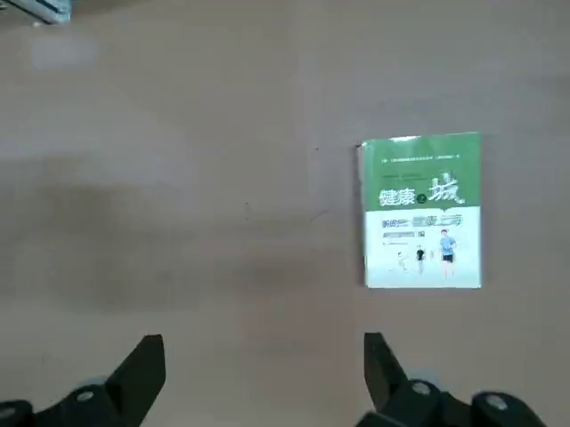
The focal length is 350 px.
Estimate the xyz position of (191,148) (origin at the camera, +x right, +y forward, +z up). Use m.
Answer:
(-0.173, 0.626, 0.122)

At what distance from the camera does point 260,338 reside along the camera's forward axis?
0.646m

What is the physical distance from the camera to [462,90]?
550mm

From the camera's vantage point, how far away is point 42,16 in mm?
612

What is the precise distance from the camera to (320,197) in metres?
0.601

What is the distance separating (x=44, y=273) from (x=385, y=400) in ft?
2.595

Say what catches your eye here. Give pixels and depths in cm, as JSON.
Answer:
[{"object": "green book", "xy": [421, 210], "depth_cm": 53.4}]

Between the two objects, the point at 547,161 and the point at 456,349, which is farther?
the point at 456,349

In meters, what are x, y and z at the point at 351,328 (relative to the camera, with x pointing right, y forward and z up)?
(0.117, 0.618, -0.204)

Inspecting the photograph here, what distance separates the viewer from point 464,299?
1.913 ft

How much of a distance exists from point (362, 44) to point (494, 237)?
1.265ft

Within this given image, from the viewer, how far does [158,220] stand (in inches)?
25.57

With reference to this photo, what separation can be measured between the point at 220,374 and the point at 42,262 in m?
0.426

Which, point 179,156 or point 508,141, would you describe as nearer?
point 508,141

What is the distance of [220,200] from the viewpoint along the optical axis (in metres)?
0.629

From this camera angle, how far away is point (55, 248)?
68.7cm

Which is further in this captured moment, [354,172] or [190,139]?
[190,139]

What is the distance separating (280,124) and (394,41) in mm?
229
